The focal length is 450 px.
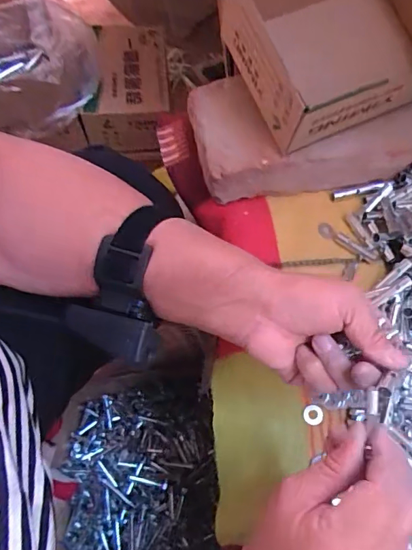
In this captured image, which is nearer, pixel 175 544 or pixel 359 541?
pixel 359 541

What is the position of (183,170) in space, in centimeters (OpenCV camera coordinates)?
(-2.2, -10.9, 51.0)

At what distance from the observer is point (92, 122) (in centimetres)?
73.3

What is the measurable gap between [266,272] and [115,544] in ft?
1.57

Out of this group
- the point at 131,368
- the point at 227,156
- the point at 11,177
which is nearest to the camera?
the point at 11,177

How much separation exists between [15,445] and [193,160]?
0.33 metres

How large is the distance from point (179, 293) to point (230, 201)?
0.579 ft

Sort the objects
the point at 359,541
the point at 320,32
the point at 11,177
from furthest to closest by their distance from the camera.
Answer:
the point at 320,32
the point at 11,177
the point at 359,541

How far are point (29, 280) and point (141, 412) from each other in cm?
41.3

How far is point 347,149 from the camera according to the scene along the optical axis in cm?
43.0

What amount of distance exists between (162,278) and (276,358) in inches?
3.83

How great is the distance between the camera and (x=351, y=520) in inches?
8.00

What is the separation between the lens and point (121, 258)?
317mm

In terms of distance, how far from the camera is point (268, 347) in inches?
12.18

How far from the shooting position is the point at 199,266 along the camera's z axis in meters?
0.31

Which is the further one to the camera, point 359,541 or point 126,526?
point 126,526

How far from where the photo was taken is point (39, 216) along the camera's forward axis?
32.8cm

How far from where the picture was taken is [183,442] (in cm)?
67.4

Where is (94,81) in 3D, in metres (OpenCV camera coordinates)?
(-0.158, -0.277, 0.714)

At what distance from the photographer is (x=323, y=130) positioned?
0.41 meters

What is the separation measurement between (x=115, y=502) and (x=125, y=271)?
0.43 m

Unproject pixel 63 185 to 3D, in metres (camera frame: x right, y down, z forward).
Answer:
(-0.095, -0.058, 0.327)

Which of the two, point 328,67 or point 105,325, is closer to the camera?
point 105,325
